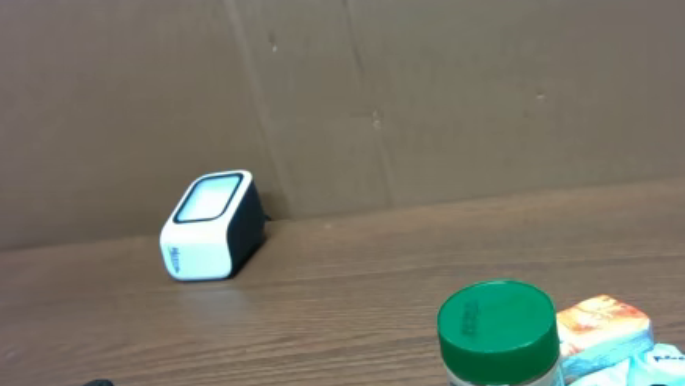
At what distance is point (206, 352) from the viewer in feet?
1.52

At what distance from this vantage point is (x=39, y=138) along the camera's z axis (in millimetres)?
815

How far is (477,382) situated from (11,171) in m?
0.87

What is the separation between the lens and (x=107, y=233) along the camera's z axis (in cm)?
85.4

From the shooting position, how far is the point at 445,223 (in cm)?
57.9

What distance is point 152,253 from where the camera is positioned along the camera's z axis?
2.361 ft

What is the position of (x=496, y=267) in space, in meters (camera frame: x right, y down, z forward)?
(0.145, 0.070, 0.464)

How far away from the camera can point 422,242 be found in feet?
1.80

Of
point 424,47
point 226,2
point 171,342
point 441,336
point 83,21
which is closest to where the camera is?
point 441,336

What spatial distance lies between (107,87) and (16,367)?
14.92 inches

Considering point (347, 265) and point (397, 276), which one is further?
point (347, 265)

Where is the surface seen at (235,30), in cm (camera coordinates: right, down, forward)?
(-12.5, -19.3, 63.4)

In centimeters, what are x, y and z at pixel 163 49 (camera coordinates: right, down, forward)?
(-22.3, -18.0, 67.6)

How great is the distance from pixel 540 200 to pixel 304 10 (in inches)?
13.66

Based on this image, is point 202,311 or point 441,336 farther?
point 202,311

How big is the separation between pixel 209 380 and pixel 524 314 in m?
0.27

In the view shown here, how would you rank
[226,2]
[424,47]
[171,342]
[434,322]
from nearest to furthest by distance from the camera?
[434,322] < [171,342] < [424,47] < [226,2]

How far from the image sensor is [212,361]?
44.4 cm

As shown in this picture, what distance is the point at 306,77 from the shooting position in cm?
62.9

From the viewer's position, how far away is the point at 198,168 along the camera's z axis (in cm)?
73.7

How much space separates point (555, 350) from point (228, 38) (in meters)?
0.53

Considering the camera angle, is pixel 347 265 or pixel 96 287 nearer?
pixel 347 265

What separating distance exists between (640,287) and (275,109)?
0.46 metres
